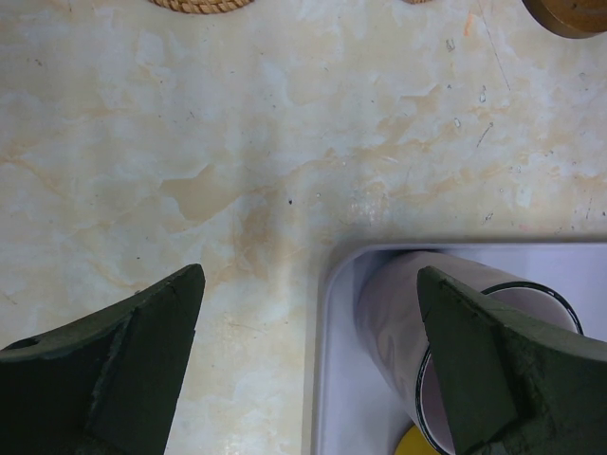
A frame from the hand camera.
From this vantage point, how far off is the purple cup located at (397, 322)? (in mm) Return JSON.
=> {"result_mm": 182}
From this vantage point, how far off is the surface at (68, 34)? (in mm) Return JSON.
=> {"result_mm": 182}
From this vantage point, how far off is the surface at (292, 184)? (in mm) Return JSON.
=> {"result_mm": 219}
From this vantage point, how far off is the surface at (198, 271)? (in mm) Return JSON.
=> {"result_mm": 149}
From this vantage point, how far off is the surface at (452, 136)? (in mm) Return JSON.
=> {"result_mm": 237}
